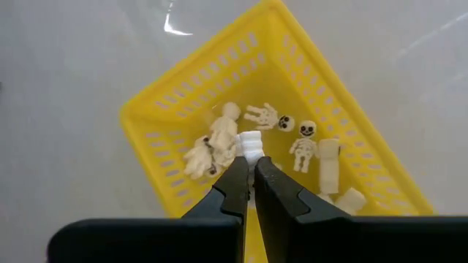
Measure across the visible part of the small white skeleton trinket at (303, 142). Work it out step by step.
Actual span ≈ 3.4 cm
Opposite edges: (303, 121), (303, 172)
Span in pixels = 172 − 121 = 51 px
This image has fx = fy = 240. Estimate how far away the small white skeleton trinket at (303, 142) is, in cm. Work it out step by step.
Distance = focal length × actual span ÷ span in pixels = 240 × 3.4 ÷ 51 = 16.0 cm
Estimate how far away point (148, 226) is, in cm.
3.5
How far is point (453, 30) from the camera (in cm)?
15.3
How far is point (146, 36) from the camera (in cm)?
20.6
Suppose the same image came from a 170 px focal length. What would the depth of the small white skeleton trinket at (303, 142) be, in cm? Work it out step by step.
Distance = focal length × actual span ÷ span in pixels = 170 × 3.4 ÷ 51 = 11.3 cm
